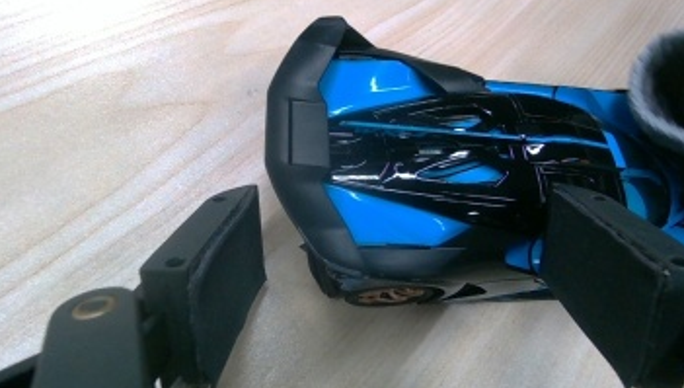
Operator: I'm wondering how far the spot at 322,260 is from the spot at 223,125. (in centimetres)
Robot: 6.7 cm
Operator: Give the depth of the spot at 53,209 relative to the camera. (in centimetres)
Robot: 10.5 cm
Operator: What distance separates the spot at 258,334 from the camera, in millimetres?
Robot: 103 mm
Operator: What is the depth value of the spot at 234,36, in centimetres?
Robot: 14.3 cm
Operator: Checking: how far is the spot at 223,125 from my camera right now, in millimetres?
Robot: 127 mm
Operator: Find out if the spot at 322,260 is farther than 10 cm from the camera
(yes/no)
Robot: no
